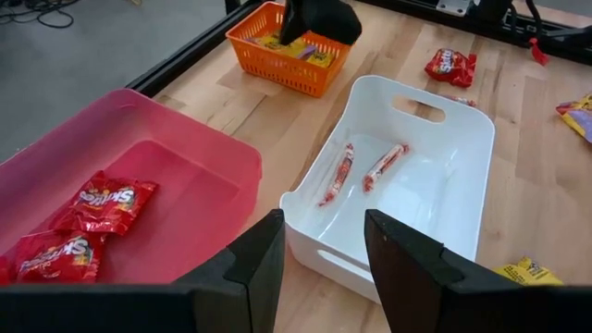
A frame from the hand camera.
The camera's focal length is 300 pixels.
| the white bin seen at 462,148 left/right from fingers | right: 0.159 meters |
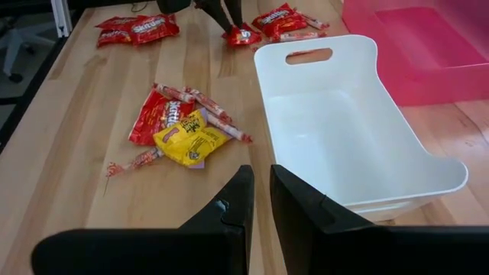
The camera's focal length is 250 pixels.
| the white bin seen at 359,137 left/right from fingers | right: 0.125 meters |
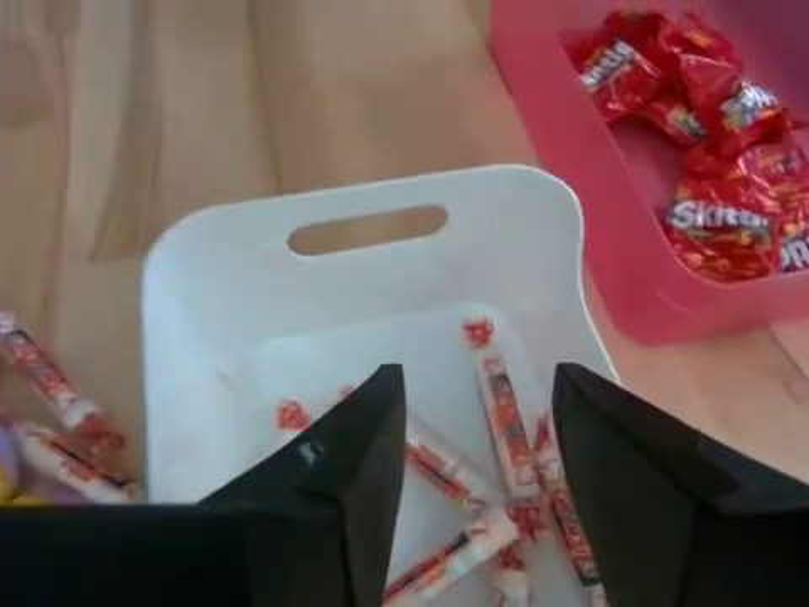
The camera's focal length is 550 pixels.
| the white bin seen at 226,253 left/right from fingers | left: 0.081 meters |
